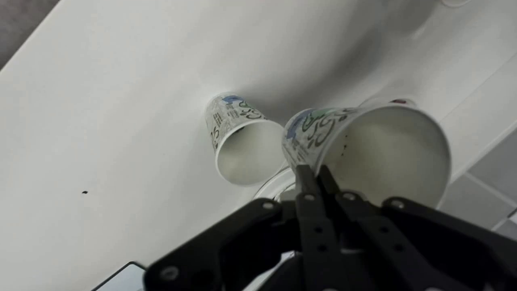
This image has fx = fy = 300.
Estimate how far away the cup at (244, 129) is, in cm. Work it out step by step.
Actual size: about 11.9 cm
Opposite edges: (237, 95), (257, 183)
Size in the image = sqrt((257 - 237)^2 + (183 - 95)^2) = 90 px
Distance from the camera = focal length * actual size / size in the image = 300 * 11.9 / 90 = 39.7 cm
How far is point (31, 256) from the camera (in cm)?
41.8
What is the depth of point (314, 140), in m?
0.180
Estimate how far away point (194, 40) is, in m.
0.348
